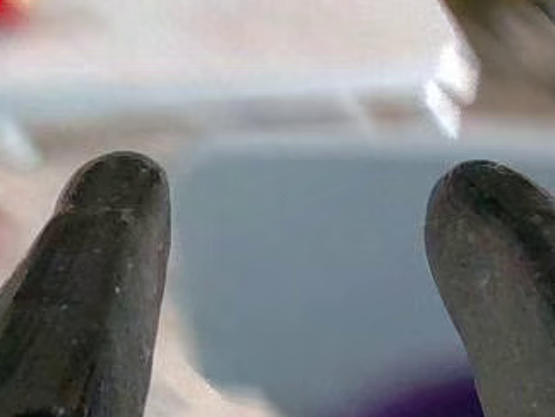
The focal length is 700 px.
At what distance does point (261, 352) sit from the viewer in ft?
1.44

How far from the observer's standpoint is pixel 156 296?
88 millimetres

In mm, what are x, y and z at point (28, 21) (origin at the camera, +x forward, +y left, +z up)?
(815, 304, 226)

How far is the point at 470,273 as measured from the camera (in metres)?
0.09

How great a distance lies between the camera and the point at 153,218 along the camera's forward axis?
8.5 cm

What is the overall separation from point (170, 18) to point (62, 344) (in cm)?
80.7

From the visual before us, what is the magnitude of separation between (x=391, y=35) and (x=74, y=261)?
787 millimetres

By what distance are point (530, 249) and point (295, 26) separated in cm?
77.0

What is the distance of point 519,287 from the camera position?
7.7 cm

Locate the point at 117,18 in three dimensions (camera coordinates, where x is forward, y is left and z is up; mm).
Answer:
(821, 196, 231)

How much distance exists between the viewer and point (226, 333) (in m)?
0.43

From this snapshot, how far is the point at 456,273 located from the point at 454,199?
0.01m

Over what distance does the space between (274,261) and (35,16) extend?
58.3 cm

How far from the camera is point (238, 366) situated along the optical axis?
44.6cm

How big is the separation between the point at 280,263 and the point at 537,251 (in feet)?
1.06

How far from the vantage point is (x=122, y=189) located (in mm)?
84

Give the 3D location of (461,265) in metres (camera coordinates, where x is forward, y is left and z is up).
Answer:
(0.095, -0.024, -0.007)

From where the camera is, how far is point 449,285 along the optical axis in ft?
0.33
